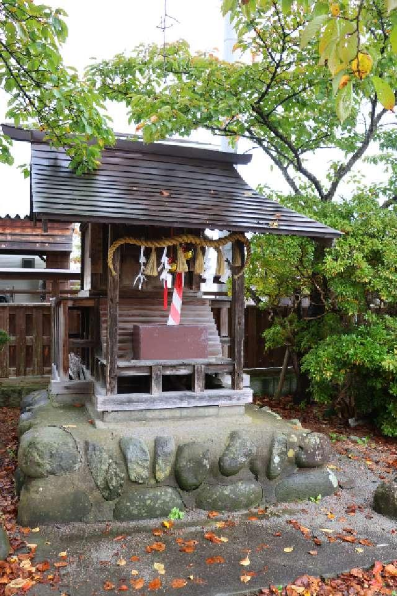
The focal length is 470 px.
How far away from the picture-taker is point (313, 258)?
919 cm

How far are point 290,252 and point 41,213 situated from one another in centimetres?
459

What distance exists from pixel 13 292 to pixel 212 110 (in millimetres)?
5924

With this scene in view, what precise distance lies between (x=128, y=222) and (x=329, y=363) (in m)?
4.35

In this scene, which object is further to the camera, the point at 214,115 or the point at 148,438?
the point at 214,115

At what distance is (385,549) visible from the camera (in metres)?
4.93

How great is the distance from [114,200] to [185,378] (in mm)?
3749

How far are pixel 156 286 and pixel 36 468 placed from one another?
3234 millimetres

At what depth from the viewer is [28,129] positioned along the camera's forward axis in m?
7.30

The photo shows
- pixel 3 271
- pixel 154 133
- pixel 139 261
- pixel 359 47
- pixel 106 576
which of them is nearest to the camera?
pixel 359 47

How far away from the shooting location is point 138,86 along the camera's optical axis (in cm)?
1102

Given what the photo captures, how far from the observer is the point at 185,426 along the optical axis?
6.54m

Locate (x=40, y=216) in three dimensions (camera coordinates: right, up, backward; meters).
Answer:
(-1.95, 1.00, -5.74)

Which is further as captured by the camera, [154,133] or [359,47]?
[154,133]

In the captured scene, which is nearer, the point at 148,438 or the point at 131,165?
the point at 148,438

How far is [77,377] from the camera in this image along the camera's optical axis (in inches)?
349

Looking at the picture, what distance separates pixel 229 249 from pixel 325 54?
32.1ft

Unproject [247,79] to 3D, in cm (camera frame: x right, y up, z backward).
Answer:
(104, 462, -984)

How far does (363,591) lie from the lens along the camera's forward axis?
4199 mm

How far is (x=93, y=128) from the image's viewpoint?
20.5ft

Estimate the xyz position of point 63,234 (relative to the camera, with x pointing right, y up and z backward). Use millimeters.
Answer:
(-3634, 1721, -12570)

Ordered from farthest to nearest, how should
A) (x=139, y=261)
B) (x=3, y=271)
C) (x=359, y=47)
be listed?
1. (x=3, y=271)
2. (x=139, y=261)
3. (x=359, y=47)

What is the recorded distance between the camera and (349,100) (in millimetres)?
2682
